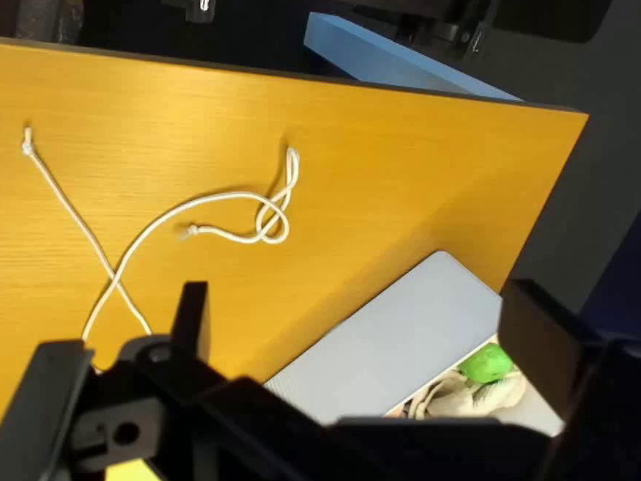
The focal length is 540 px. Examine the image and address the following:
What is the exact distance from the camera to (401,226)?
2.262 feet

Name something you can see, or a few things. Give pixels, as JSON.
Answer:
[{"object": "white string", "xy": [115, 275]}]

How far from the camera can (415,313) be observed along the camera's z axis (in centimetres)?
70.3

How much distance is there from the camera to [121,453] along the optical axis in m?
0.102

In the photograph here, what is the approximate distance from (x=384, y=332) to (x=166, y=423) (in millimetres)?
623

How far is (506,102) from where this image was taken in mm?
666

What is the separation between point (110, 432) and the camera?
0.325 feet

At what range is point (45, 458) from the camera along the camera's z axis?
0.078 metres

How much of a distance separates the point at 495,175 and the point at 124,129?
17.87 inches

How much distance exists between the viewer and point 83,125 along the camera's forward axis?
48.4 centimetres

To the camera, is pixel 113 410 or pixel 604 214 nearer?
pixel 113 410

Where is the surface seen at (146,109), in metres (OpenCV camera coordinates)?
(-0.166, -0.125, 0.498)

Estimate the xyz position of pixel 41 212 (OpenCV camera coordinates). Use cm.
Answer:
(-27.8, -2.8, 51.0)

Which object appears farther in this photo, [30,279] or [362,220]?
[362,220]

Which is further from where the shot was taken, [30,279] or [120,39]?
[120,39]

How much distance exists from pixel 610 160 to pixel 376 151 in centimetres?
139.1

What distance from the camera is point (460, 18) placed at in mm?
548

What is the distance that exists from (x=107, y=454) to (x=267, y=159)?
0.488 meters
